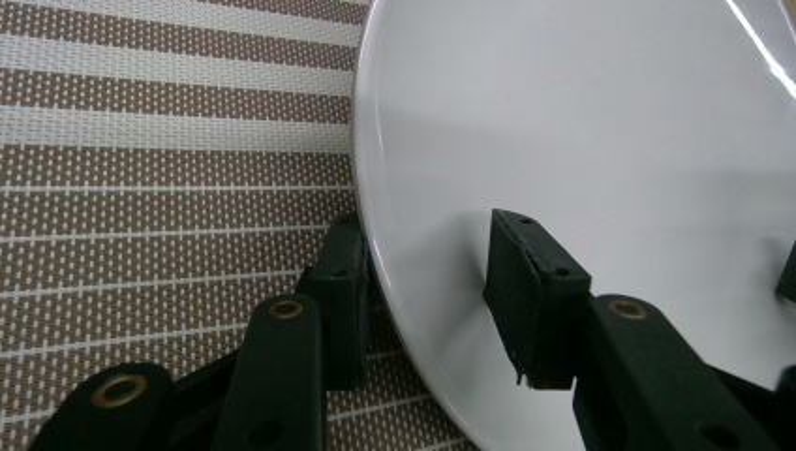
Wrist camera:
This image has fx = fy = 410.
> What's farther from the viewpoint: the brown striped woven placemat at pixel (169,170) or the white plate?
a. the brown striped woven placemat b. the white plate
b
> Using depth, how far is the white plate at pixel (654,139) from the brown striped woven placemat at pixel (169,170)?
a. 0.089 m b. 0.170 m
b
